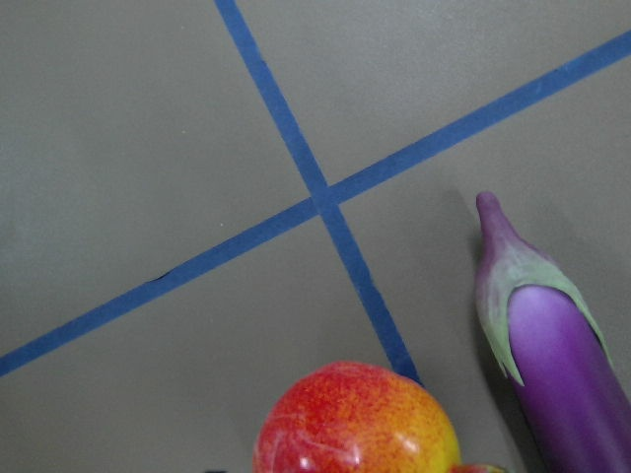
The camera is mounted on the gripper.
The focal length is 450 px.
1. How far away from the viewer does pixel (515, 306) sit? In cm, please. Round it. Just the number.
17
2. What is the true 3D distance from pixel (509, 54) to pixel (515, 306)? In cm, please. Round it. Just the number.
12
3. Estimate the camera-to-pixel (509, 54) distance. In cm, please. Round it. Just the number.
21
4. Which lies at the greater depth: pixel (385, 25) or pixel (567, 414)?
pixel (385, 25)
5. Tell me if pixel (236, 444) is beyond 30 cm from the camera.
no
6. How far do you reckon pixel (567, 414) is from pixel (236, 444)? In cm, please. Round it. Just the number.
15
